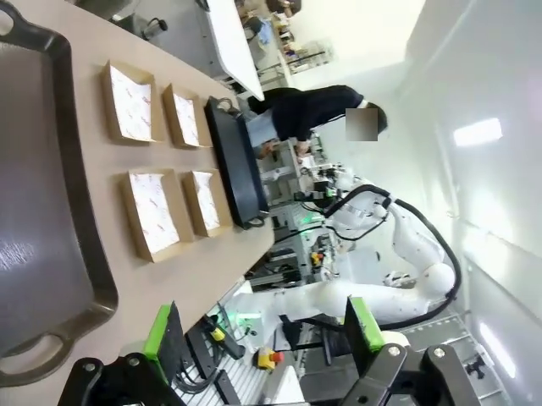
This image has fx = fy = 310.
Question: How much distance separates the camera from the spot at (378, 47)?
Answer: 4151 mm

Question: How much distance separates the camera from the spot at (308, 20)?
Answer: 4337 mm

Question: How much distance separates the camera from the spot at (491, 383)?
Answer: 2384 mm

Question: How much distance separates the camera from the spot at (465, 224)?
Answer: 3256 mm

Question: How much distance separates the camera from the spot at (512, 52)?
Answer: 1507 mm

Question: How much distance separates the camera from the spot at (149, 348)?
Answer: 96 mm

